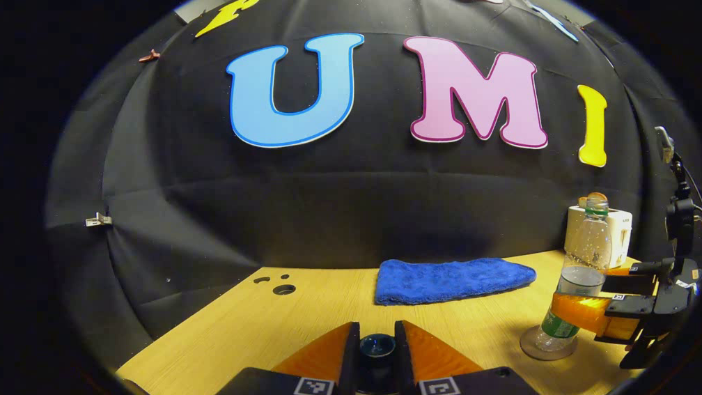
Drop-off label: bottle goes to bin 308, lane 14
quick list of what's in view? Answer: A table, a folded cloth, a bottle, a white boxy item behind it, gripper fingers and big colored letters on a black backdrop.
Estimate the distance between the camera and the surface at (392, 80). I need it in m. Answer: 0.399 m
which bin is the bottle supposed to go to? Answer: Bin 308
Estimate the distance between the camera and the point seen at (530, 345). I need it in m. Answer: 0.149 m
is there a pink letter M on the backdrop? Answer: Yes, a pink M is up on the backdrop.
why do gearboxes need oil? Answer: Oil cuts friction and wear between the gear teeth and helps carry heat away.
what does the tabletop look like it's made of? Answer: Light wood or wood laminate
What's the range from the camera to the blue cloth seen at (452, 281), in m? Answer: 0.384 m
